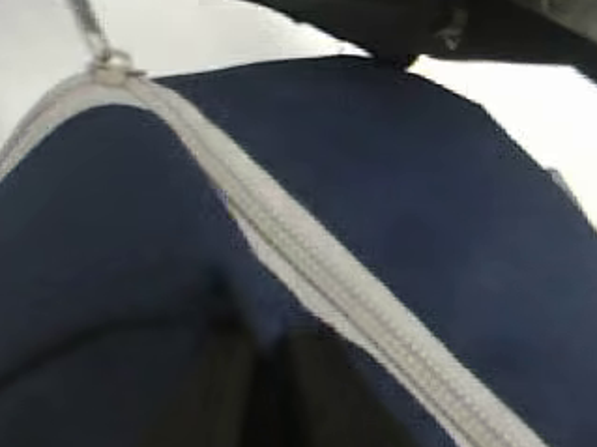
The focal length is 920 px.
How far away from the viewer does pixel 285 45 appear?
1.662 feet

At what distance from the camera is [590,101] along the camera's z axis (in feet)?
2.049

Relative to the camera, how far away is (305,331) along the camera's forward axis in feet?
0.374

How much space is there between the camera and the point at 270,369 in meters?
0.105

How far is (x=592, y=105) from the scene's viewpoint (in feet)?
2.045

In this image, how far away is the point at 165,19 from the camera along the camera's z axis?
1.541 feet
